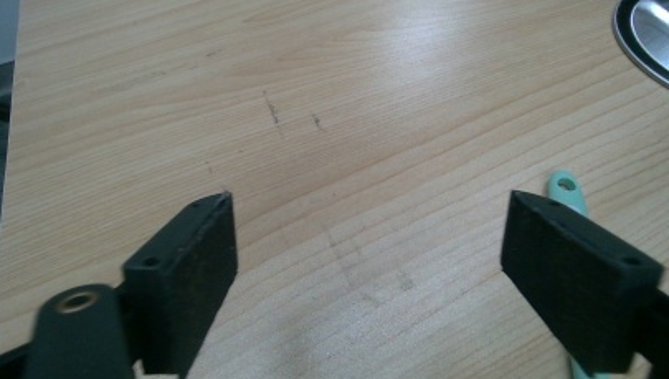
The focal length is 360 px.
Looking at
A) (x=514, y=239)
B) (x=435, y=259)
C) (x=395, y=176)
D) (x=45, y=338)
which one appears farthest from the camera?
(x=395, y=176)

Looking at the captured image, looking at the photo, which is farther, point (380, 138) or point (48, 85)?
point (48, 85)

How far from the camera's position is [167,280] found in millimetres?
64

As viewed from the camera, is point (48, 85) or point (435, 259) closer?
point (435, 259)

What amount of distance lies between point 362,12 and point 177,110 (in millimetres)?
146

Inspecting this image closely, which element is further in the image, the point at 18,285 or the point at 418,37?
the point at 418,37

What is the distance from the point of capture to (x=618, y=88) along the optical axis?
201 millimetres

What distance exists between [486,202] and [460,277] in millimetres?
40

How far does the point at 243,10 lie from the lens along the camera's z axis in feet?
0.888

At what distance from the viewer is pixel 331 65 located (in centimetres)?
22.9

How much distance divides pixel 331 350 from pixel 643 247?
13.7 centimetres

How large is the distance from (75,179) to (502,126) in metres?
0.233

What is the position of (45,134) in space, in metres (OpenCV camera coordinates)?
(-0.175, -0.033, 0.214)

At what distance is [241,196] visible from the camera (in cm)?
17.9

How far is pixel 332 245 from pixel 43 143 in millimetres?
186

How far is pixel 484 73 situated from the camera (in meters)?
0.215

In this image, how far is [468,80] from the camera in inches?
8.40

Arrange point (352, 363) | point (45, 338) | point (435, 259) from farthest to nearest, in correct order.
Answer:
point (435, 259), point (352, 363), point (45, 338)

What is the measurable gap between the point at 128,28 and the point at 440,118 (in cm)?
24.0

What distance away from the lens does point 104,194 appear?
0.186m

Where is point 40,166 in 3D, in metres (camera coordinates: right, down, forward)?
(-0.166, -0.013, 0.200)

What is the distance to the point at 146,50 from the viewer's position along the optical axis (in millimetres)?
253

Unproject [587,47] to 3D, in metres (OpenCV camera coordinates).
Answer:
(0.157, -0.088, 0.222)
